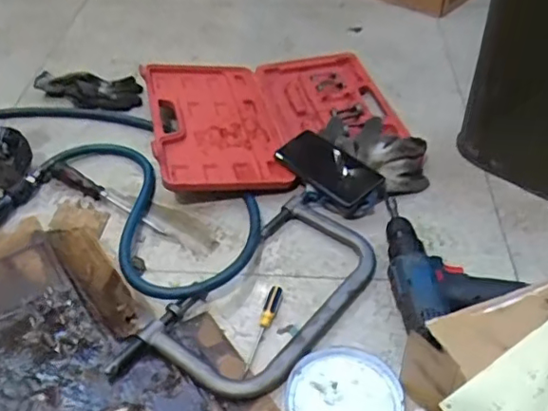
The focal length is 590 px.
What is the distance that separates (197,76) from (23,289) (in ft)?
1.590

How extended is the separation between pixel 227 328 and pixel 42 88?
607mm

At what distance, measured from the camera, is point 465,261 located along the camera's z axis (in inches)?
30.80

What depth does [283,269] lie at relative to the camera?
76.6 centimetres

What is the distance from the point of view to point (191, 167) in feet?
2.777

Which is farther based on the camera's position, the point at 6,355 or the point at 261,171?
the point at 261,171

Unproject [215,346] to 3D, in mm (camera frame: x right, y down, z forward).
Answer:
(-68, 163, 677)

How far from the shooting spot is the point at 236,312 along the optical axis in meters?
0.715

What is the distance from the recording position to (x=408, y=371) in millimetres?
609

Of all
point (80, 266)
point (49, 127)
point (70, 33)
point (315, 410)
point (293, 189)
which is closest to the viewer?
point (315, 410)

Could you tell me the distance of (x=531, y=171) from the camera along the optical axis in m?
0.997

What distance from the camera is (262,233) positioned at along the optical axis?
2.629 ft

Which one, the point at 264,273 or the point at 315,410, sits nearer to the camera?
the point at 315,410

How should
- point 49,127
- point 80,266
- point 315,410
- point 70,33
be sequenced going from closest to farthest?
point 315,410 < point 80,266 < point 49,127 < point 70,33

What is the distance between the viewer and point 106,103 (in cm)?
102.5

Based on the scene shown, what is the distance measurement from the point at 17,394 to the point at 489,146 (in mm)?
749

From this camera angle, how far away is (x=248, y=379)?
632 mm

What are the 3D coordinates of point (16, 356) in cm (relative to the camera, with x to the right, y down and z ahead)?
(-29.6, 17.4, 67.3)

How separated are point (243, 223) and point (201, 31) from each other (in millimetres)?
522

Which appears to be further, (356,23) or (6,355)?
(356,23)

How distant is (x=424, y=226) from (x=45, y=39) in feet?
2.881

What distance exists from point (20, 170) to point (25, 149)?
33 mm

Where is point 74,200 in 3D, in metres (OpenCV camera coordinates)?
(-0.291, -0.007, 0.852)
